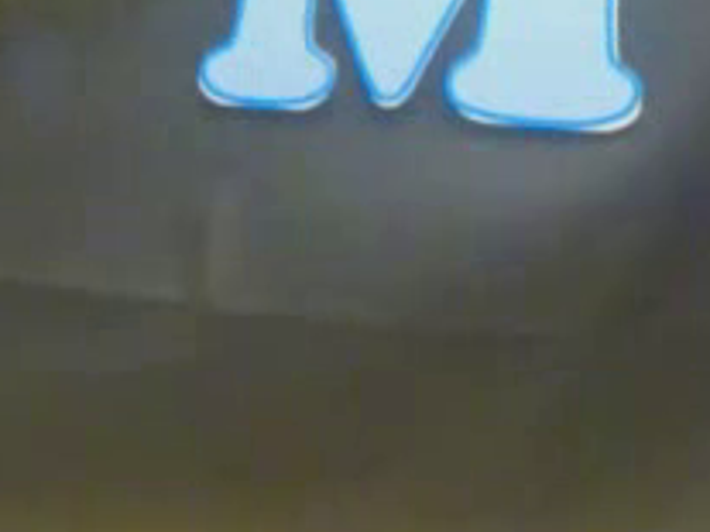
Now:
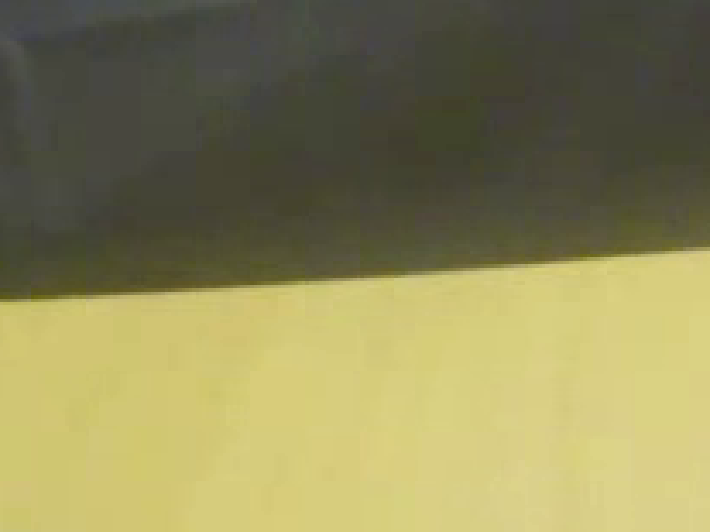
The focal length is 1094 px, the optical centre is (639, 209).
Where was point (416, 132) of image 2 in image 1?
[250, 450]
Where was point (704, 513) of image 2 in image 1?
out of view
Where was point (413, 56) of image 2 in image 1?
[262, 379]
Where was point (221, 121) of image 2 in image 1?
[68, 398]
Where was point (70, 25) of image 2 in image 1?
out of view
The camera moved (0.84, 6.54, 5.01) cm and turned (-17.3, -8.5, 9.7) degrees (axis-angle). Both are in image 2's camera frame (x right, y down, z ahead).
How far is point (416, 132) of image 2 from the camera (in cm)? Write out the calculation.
In image 1: (250, 450)
Lens distortion: too large to triangulate
Depth ≈ 83.2 cm
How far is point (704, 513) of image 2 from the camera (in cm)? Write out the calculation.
In image 1: out of view, so can't triangulate
Depth ≈ 49.6 cm
